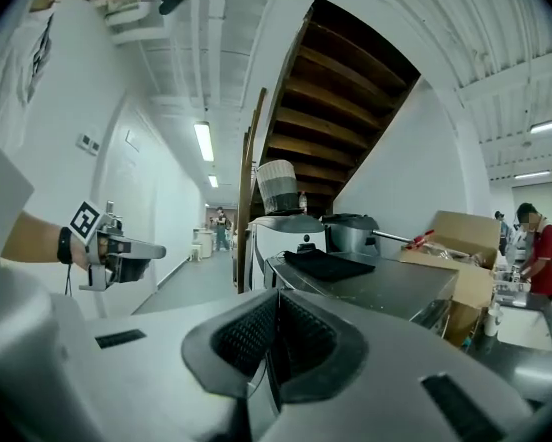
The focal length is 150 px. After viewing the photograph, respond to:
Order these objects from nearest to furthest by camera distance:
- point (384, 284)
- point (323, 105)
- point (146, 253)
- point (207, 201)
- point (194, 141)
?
point (146, 253), point (384, 284), point (323, 105), point (194, 141), point (207, 201)

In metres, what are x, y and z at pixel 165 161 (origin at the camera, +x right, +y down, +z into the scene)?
(-1.720, -0.903, 1.953)

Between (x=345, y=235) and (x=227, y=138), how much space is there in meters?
2.532

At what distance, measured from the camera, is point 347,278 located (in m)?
0.424

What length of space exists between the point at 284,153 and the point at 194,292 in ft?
7.235

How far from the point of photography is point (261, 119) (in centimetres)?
147.6

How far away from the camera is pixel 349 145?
1526 millimetres

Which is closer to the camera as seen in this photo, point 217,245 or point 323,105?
point 323,105

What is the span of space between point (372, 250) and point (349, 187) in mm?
993

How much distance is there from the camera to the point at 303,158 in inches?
64.48

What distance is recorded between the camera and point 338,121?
133.0cm

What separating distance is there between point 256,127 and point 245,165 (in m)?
0.544

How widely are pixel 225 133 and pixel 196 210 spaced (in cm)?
253.8

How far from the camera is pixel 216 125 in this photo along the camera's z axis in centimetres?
208.8

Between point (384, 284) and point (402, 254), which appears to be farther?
point (402, 254)

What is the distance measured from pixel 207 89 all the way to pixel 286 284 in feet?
6.047

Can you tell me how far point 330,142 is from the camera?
1511 mm

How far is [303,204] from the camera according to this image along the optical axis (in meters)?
1.253

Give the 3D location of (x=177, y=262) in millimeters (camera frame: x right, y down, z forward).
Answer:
(-1975, 843, 2703)

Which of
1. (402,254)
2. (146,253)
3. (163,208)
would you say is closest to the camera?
(146,253)

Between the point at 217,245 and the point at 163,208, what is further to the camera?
the point at 217,245

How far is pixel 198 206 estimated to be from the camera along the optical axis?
406.3cm

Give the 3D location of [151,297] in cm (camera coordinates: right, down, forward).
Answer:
(-161.9, 100.5, 153.9)
